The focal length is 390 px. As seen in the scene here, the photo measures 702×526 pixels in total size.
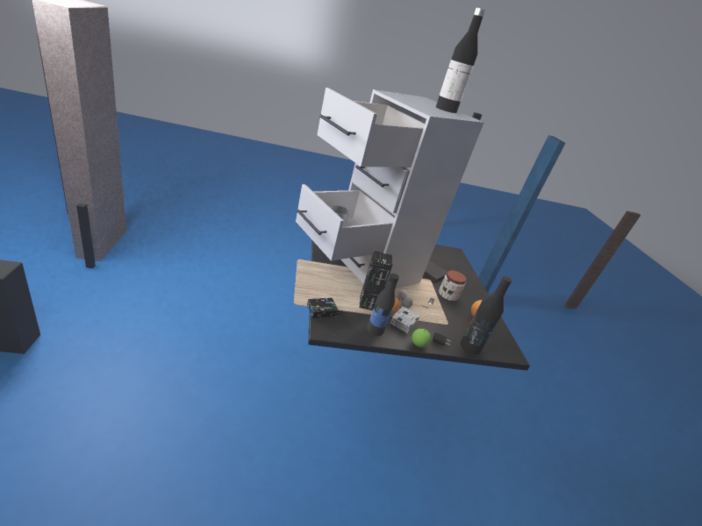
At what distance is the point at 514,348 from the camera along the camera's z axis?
1.445 metres

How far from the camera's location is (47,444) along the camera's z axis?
165.5cm

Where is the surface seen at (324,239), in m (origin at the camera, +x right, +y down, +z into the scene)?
(-0.091, -0.079, 1.336)

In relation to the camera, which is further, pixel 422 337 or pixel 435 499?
pixel 435 499

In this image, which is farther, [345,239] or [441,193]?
[441,193]

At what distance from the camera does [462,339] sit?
4.529 feet

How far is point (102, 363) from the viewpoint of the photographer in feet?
6.687

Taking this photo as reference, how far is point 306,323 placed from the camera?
2652 millimetres

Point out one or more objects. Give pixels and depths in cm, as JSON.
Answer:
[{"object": "box", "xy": [404, 319], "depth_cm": 138.8}, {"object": "bottle", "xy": [485, 319], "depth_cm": 128.5}]

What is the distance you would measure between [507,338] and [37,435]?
199.4 centimetres

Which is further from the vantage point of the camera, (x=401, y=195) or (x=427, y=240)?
(x=427, y=240)

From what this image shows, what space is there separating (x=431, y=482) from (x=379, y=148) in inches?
63.81

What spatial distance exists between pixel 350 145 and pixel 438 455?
65.63 inches

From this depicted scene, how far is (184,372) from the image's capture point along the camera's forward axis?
210.8 cm

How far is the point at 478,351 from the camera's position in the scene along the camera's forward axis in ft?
4.462

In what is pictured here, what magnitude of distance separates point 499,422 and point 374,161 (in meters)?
1.872

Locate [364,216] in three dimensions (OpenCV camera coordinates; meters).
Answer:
(0.054, -0.184, 1.564)

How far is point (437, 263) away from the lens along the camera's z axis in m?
1.855
